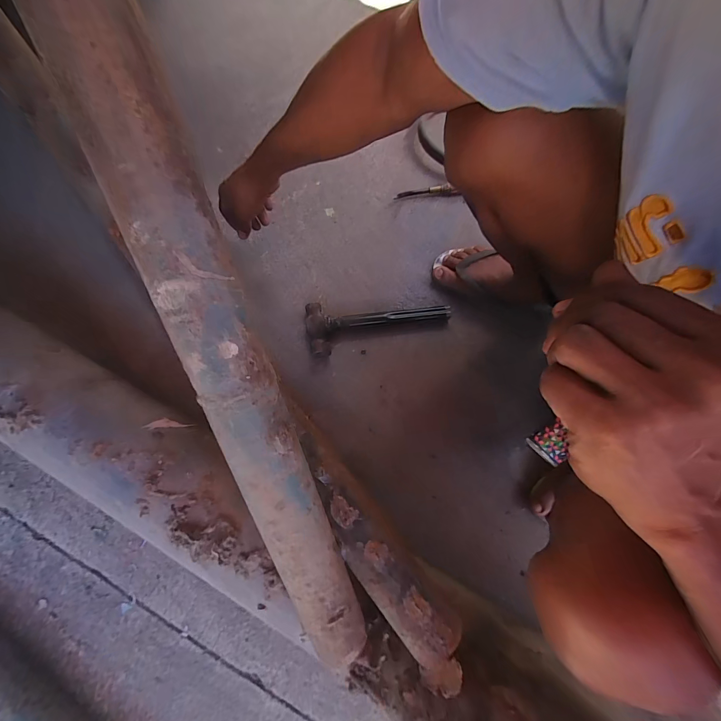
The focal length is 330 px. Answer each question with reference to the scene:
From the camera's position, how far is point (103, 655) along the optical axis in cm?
53.0

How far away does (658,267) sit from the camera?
0.759 feet

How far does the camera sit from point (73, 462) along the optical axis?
0.450m

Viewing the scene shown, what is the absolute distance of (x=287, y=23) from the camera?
0.766m

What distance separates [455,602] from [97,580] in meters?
0.585

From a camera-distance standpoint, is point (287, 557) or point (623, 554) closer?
point (623, 554)

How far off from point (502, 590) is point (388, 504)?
0.220 metres

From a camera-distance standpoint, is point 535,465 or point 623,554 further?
point 535,465

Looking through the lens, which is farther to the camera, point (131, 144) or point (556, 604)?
point (556, 604)

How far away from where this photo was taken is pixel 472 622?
0.376 metres

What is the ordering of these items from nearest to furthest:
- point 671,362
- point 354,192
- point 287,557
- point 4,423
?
1. point 671,362
2. point 287,557
3. point 4,423
4. point 354,192

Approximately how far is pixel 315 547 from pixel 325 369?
36.1cm

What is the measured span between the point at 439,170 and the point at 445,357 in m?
0.434

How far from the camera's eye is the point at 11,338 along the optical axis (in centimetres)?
53.5

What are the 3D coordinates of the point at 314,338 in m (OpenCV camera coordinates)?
(-0.085, -0.041, 0.614)

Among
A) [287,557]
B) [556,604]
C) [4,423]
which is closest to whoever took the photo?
[556,604]

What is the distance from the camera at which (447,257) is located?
654 millimetres

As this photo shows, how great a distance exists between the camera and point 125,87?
181 mm

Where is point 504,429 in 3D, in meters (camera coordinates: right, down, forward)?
(0.256, 0.123, 0.587)

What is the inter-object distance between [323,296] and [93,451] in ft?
1.452

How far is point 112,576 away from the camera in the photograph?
1.827 feet

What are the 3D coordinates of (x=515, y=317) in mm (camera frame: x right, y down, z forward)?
(287, -79, 612)

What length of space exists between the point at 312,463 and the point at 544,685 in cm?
30.4
